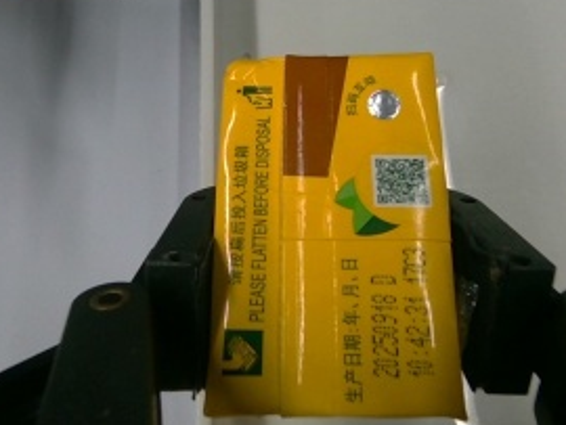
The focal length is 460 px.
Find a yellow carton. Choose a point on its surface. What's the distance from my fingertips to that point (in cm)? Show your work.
Where the fingertips would meet: at (318, 213), depth ≈ 11.2 cm
Yellow carton: at (336, 338), depth ≈ 7.6 cm
Ahead = object depth − fingertip depth = 7.6 − 11.2 = -3.6 cm
Right of the fingertips ≈ 0.0 cm
Down from the fingertips ≈ 1.9 cm
Total distance = √(ahead² + right² + down²) = √((-3.6)² + 0.0² + 1.9²) = 4.1 cm
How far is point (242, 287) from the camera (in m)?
0.079
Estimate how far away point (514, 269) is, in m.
0.069
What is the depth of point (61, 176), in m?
0.197
